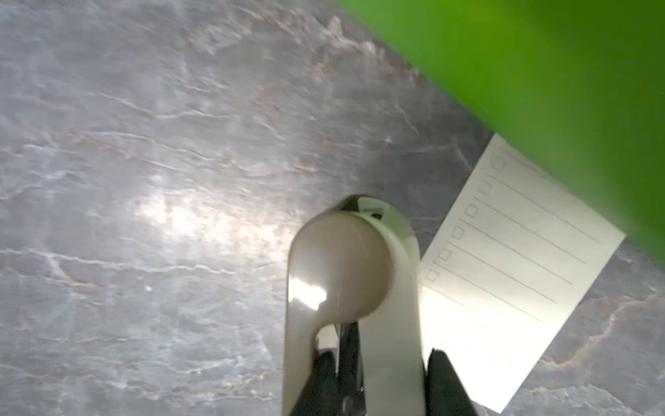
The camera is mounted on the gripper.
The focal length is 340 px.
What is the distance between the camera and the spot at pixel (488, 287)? 0.137 metres
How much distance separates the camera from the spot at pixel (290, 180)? 0.133 metres
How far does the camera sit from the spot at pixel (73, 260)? 0.151 metres
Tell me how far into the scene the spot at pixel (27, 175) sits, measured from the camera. 0.142 metres
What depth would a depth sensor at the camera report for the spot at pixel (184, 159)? 0.135 metres
